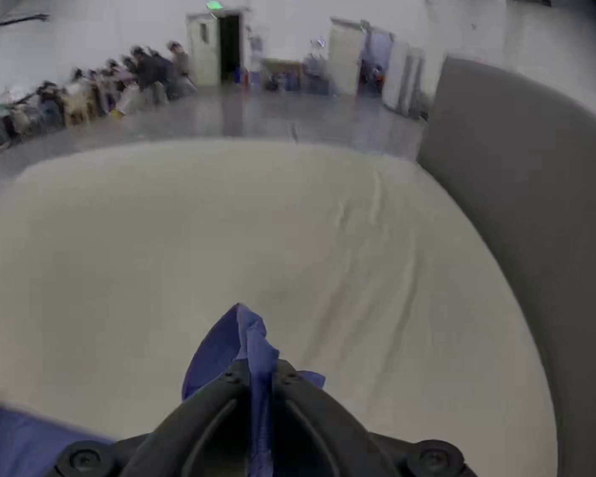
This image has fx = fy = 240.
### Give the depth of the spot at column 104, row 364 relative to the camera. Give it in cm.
Along the camera's viewing axis, the spot at column 104, row 364 is 23.3 centimetres out.

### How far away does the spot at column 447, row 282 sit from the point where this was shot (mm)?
The distance from the camera to the spot at column 447, row 282 is 461 millimetres.

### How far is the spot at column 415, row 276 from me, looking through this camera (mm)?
Relative to the camera, the spot at column 415, row 276 sits at a depth of 459 millimetres.

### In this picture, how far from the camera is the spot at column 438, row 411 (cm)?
Looking through the camera, the spot at column 438, row 411 is about 26.3 centimetres away.

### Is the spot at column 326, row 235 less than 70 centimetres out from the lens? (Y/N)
Y

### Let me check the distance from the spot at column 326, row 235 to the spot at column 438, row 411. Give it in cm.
The spot at column 438, row 411 lies at a distance from the spot at column 326, row 235 of about 38.8 centimetres.

